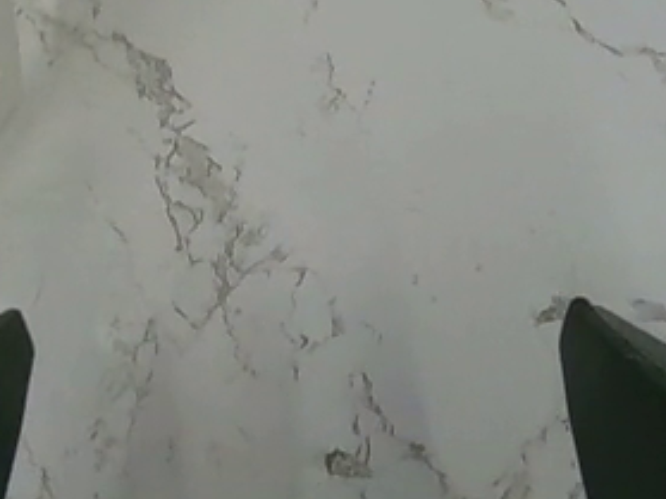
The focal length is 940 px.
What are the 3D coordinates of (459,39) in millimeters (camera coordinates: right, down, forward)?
(35, -58, 257)

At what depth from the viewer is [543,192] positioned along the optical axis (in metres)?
0.236

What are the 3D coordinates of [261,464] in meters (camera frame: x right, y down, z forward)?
(-0.016, 0.047, 0.208)

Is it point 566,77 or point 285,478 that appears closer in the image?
point 285,478

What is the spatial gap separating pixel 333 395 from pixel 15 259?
0.284 feet

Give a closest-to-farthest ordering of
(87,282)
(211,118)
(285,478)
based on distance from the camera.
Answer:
(285,478), (87,282), (211,118)

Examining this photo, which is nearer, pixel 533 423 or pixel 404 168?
pixel 533 423

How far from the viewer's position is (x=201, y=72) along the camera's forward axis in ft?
0.835

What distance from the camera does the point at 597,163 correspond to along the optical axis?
0.783 ft

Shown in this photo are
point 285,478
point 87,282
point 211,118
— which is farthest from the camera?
point 211,118

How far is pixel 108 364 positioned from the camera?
219 millimetres

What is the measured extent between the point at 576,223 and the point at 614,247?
11 mm

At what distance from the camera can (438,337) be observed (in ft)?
0.720

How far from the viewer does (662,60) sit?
0.828 ft

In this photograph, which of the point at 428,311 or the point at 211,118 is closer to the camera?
the point at 428,311

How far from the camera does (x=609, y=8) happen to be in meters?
0.261

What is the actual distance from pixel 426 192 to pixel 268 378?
6.2 cm

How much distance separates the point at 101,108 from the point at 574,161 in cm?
12.5

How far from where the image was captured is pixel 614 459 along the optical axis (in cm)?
12.8

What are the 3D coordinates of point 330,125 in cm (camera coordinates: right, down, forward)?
(-0.1, -3.3, 24.6)

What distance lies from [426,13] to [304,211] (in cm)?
7.1

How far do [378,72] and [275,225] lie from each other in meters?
0.053

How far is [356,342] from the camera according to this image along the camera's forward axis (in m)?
0.219
